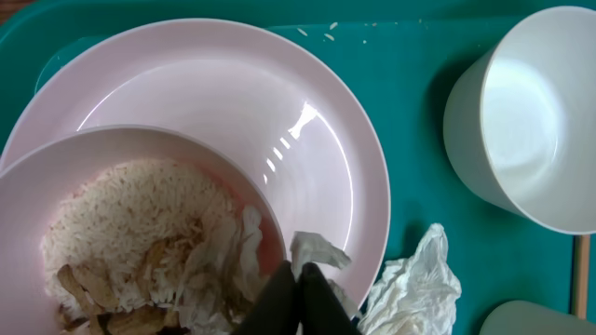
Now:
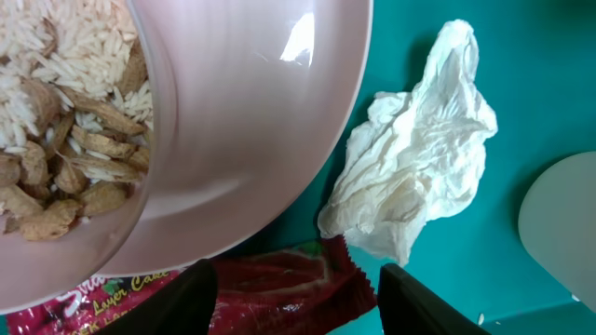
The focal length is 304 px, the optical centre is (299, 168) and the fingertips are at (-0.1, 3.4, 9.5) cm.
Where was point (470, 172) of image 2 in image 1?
[447, 320]
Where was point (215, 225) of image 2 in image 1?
out of view
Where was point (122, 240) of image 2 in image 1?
out of view
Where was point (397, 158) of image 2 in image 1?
[397, 304]
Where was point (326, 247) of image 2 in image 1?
out of view
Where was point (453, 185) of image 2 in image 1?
[436, 327]
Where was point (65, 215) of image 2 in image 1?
out of view
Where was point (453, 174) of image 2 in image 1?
[436, 320]
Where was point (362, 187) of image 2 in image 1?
[377, 326]
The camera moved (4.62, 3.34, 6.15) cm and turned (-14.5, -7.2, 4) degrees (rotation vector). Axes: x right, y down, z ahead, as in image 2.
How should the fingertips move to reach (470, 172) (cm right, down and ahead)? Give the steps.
In image 1: (447, 320)
Lens distortion: small
Without the rotation = (447, 320) rotated by (14.5, 7.2, -4) degrees = (490, 229)
Disparity in y = 229 - 172 = 57 px
Pixels from centre = 229 - 168 = 61 px
Depth = (focal length * move down - pixels from centre * move ahead) / disparity = (304 * 3.34 - 61 * 6.15) / 57 = (1015.36 - 375.15) / 57 = 640.21 / 57 = 11.2 cm
Right of the camera = (x - centre x) * depth / focal length = (470 - 299) * 11.2 / 304 = 6.3 cm
Down from the camera = (y - centre y) * depth / focal length = (172 - 168) * 11.2 / 304 = 0.1 cm
From the fingertips = (right, down, depth) - fingertips = (6.3, 0.1, 11.2) - (-0.1, 3.4, 9.5) = (6.4, -3.3, 1.7) cm
Between the fingers? no
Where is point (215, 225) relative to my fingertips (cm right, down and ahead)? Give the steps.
In image 1: out of view, so can't triangulate
Depth: about 12.0 cm
Right of the camera = (x - centre x) * depth / focal length = (215 - 299) * 12.0 / 304 = -3.3 cm
Down from the camera = (y - centre y) * depth / focal length = (225 - 168) * 12.0 / 304 = 2.2 cm
From the fingertips = (right, down, depth) - fingertips = (-3.3, 2.2, 12.0) - (-0.1, 3.4, 9.5) = (-3.2, -1.2, 2.5) cm
Between the fingers? no
